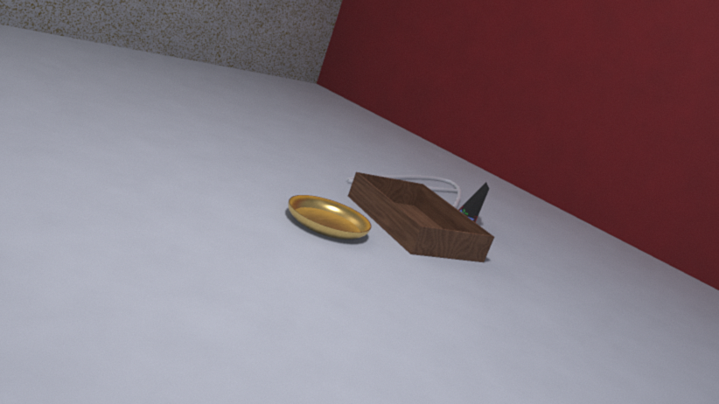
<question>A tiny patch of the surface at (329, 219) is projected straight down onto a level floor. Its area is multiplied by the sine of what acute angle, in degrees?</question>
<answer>90 deg</answer>
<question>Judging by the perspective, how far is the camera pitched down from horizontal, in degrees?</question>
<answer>16 deg</answer>
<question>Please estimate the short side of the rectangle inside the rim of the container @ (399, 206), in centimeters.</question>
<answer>11.5 cm</answer>
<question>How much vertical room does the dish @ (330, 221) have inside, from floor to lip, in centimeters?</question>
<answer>1.3 cm</answer>
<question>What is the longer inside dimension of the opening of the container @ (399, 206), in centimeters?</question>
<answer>17.3 cm</answer>
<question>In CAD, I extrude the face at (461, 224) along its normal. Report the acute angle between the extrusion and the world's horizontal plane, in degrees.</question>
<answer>0 deg</answer>
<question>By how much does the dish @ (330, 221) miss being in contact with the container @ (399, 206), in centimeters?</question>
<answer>4.0 cm</answer>
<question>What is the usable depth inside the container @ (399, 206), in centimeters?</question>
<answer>3.5 cm</answer>
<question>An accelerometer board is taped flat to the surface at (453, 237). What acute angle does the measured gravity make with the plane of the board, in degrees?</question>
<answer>0 deg</answer>
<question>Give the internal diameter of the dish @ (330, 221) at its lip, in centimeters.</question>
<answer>10.2 cm</answer>
